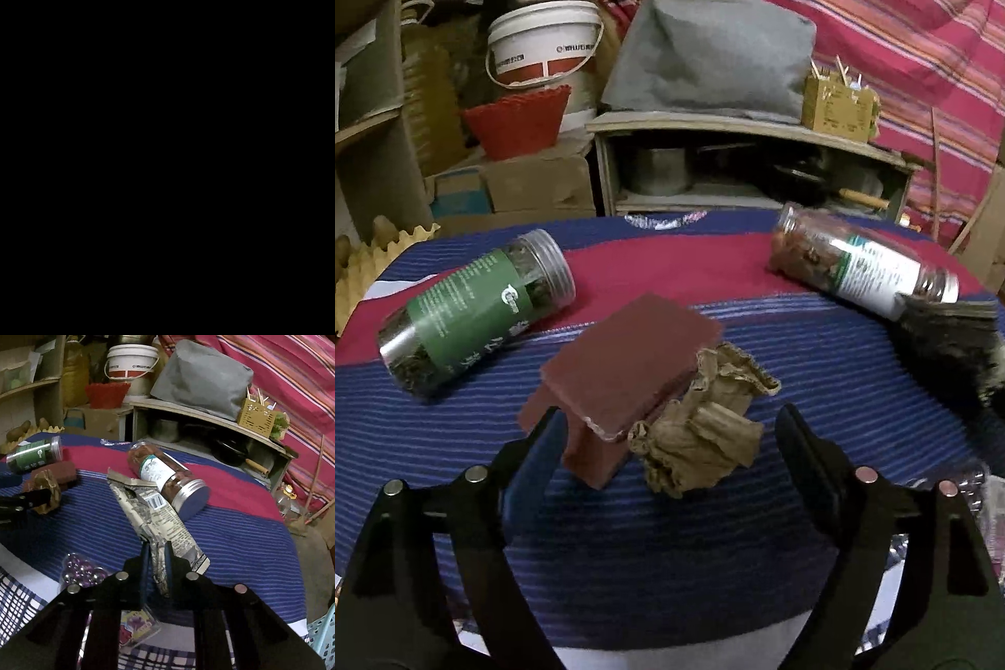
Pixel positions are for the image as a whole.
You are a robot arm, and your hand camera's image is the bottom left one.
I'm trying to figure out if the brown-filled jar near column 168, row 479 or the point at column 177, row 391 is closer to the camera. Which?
The brown-filled jar near column 168, row 479
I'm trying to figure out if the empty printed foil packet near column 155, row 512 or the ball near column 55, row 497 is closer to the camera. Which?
The empty printed foil packet
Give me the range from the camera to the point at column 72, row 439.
33.8 cm
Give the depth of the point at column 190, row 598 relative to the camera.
6.7 cm
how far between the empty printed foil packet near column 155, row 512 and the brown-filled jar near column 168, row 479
6.5 cm
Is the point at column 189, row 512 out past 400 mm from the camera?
No
